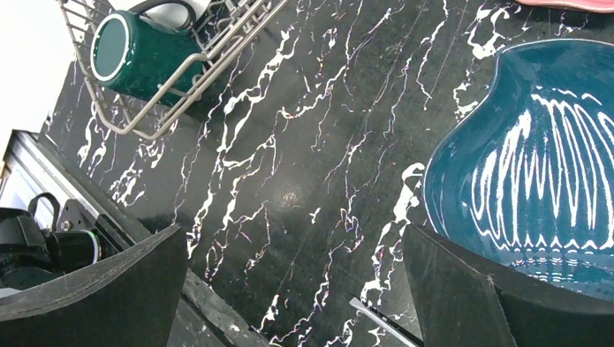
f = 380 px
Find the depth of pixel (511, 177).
10 inches.
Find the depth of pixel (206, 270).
16 inches.
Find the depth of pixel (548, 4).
10 inches.
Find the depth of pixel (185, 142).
18 inches.
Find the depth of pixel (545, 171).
10 inches.
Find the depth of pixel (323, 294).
13 inches.
